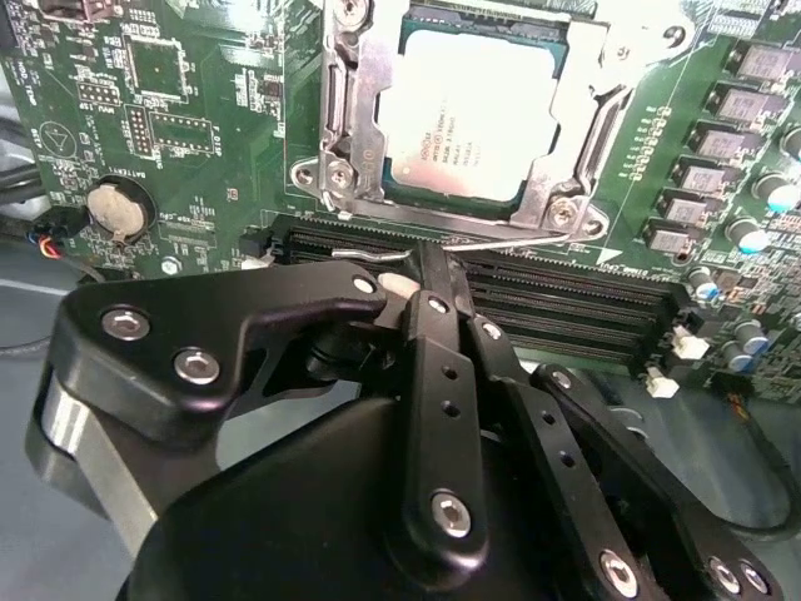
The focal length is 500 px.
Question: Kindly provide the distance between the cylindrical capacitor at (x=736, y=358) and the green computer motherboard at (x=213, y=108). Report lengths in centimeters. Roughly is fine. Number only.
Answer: 20

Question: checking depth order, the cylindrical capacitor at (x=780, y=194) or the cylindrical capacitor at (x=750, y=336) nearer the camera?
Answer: cylindrical capacitor at (x=780, y=194)

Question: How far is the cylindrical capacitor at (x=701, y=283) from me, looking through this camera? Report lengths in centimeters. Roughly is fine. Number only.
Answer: 16

